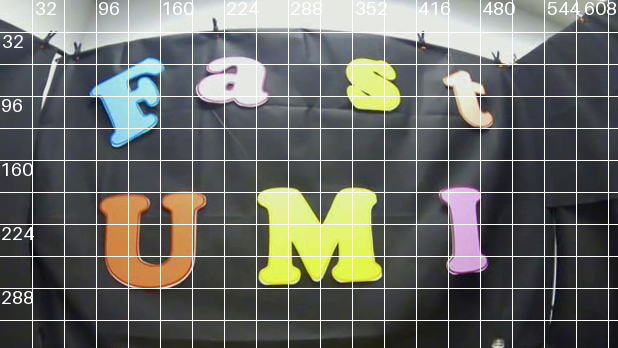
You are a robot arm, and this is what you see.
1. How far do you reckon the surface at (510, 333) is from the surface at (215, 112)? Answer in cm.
Close to 129.6 cm.
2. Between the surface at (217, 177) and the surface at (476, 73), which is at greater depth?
I'd go with the surface at (476, 73).
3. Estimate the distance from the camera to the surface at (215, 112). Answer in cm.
The depth is 99.2 cm.
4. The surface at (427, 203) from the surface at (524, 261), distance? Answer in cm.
approx 46.2 cm
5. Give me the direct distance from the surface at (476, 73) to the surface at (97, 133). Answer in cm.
Roughly 148.0 cm in a straight line.
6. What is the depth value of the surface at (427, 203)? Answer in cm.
It's 95.3 cm away.
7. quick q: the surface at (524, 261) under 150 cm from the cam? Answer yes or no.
yes
